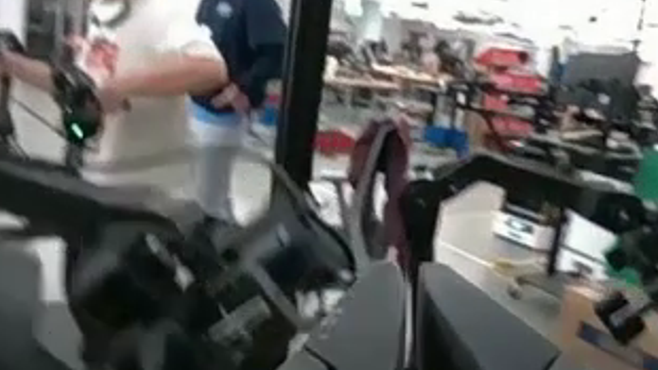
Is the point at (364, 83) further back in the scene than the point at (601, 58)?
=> Yes.
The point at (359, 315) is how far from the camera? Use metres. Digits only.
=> 0.08
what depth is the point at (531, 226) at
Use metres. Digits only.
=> 5.20
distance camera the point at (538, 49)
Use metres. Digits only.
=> 4.37
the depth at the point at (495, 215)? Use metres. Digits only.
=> 5.64
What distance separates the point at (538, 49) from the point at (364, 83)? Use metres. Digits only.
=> 1.14
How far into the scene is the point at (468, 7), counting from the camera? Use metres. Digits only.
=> 4.40
